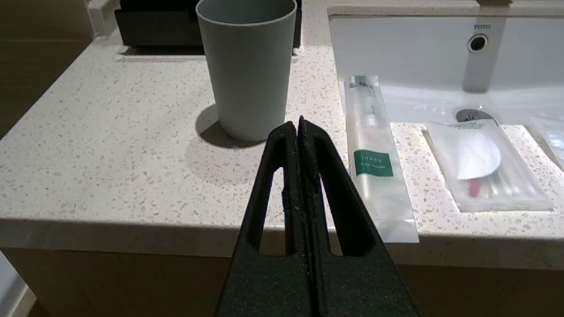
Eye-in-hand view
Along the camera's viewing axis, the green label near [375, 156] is 0.319 m out.
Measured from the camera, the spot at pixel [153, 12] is 0.440 m away.
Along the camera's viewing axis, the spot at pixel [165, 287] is 0.345 m out.
